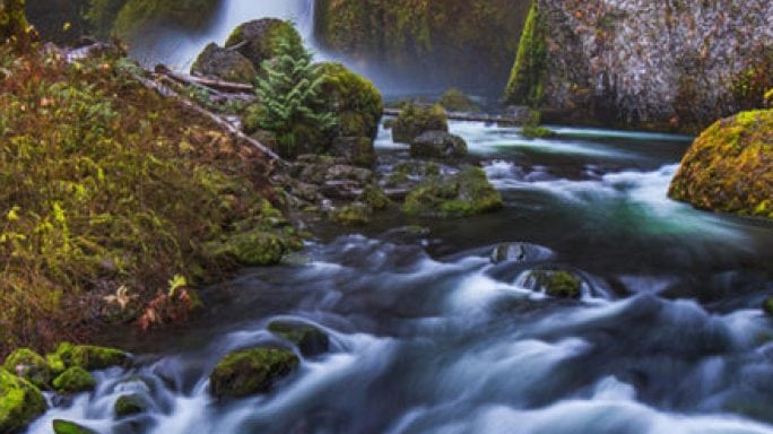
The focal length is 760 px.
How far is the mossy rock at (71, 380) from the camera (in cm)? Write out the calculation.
Edges: (51, 385), (95, 379)
Physical size ≈ 26.8 cm
Apparent size = √((95 - 51)² + (385 - 379)²) = 44 px
Distance = focal length · physical size / apparent size = 760 · 26.8 / 44 = 462.9 cm
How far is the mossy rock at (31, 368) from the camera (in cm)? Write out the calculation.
Edges: (8, 354), (52, 378)
Physical size ≈ 30.5 cm
Apparent size = √((52 - 8)² + (378 - 354)²) = 50 px
Distance = focal length · physical size / apparent size = 760 · 30.5 / 50 = 463.6 cm
